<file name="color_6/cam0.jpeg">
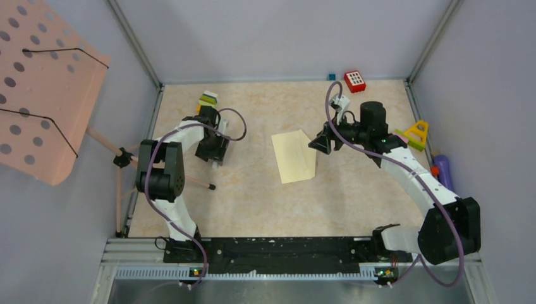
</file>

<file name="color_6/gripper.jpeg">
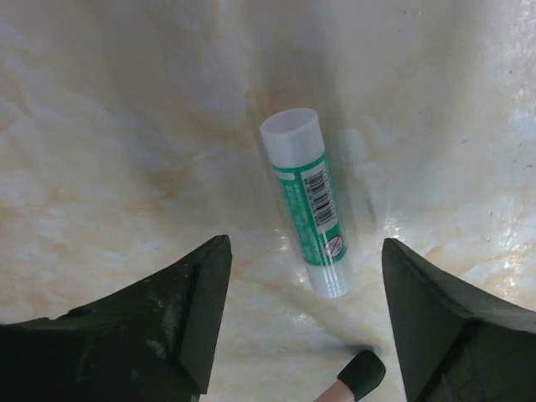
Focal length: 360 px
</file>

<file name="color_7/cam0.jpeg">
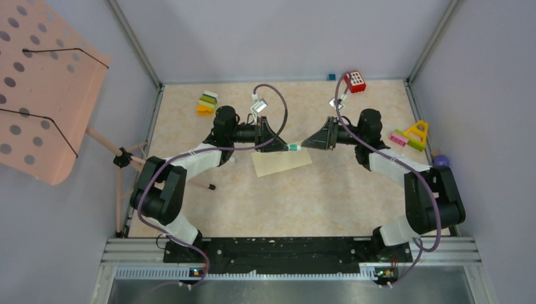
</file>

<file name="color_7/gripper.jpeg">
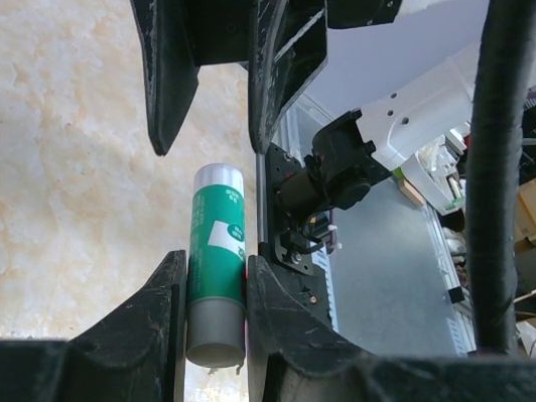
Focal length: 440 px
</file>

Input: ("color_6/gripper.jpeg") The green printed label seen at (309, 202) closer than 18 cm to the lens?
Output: Yes
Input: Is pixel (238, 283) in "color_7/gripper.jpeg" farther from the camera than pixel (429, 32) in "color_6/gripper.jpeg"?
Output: Yes
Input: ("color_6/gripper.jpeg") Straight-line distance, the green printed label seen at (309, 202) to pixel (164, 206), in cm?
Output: Approximately 6.9 cm
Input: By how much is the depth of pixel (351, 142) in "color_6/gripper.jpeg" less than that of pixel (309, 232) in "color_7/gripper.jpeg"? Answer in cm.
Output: 45.1 cm
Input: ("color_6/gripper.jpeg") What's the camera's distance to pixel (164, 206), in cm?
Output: Approximately 16.2 cm
